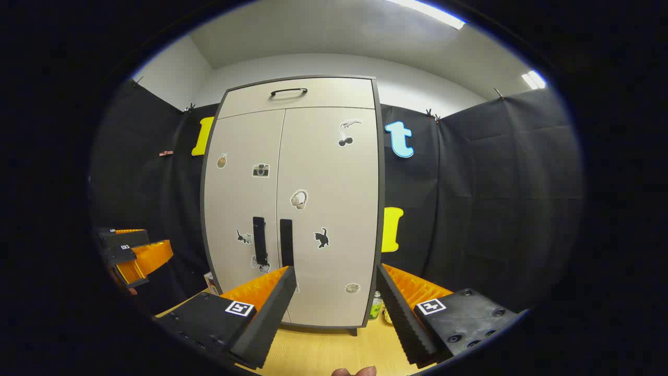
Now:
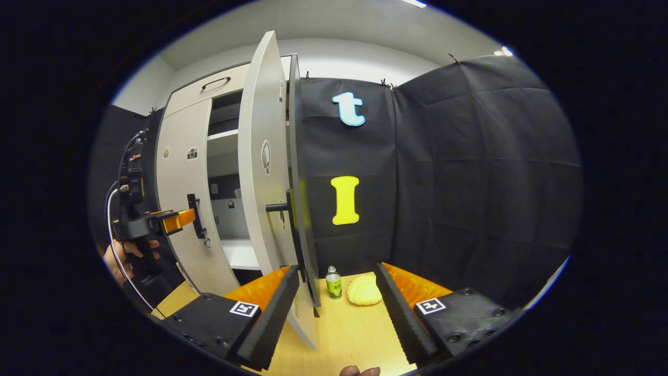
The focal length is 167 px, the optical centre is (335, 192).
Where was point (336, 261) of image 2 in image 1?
hidden
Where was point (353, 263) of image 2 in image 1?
hidden
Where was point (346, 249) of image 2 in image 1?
hidden
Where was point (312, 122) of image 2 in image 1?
hidden
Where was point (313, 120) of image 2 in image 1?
hidden
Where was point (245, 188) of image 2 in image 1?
moved
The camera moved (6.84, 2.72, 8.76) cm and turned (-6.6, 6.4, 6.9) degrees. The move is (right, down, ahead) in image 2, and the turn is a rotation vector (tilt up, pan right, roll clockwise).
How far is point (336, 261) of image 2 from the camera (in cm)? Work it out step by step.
Match in image 1: hidden, so can't triangulate
Depth by eye ≈ 57.5 cm
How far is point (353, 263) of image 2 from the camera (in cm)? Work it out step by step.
Match in image 1: hidden, so can't triangulate
Depth by eye ≈ 58.9 cm
